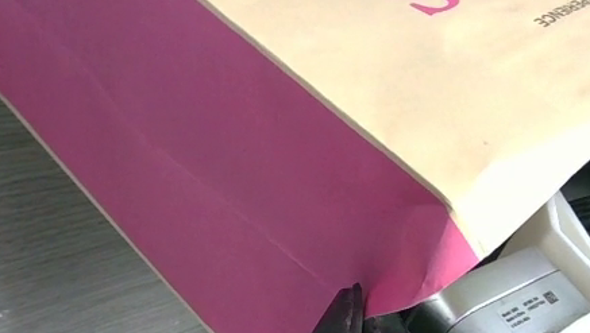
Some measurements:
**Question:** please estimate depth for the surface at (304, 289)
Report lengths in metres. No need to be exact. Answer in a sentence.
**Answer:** Its depth is about 0.14 meters.

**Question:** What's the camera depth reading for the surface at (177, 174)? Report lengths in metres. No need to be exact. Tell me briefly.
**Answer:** Looks like 0.17 meters.

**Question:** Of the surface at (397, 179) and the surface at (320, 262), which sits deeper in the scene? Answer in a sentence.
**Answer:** It would be the surface at (320, 262).

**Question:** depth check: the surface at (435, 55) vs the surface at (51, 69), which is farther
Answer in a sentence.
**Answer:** That would be the surface at (51, 69).

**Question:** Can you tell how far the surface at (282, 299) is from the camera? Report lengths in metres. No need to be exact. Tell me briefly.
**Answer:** Looks like 0.15 meters.

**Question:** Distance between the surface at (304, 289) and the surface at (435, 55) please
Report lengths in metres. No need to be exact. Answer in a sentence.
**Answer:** I get 0.06 meters.

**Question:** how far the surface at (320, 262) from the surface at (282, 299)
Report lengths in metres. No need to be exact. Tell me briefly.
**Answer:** 0.02 meters

